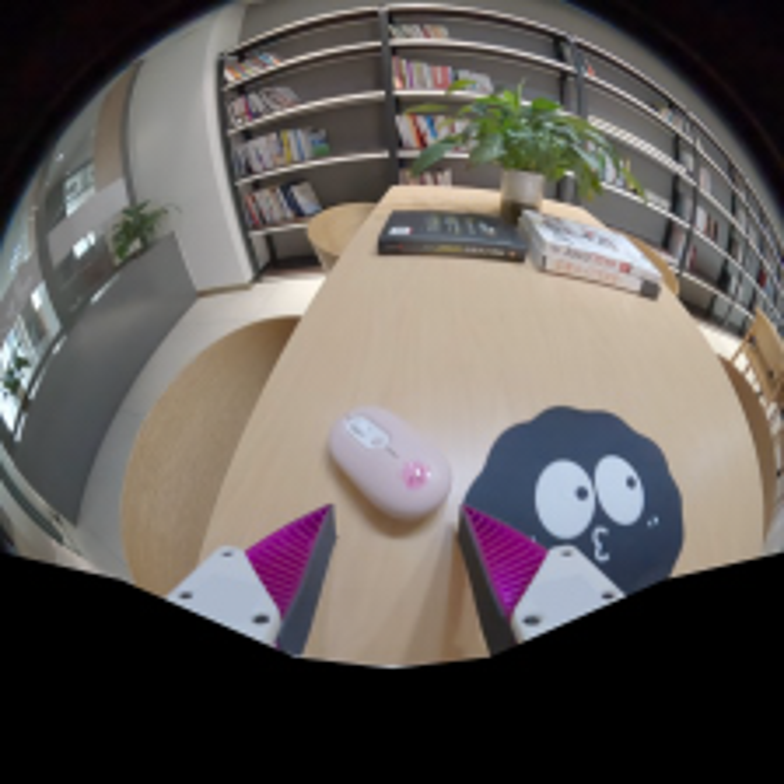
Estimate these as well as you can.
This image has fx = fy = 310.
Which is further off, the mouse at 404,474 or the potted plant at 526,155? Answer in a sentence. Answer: Comparing the mouse at 404,474 with the potted plant at 526,155, the object at greater depth is the potted plant.
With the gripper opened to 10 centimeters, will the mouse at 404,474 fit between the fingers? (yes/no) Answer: Yes
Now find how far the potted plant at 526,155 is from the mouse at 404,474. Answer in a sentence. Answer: The distance of the mouse at 404,474 from the potted plant at 526,155 is about 58.9 centimeters.
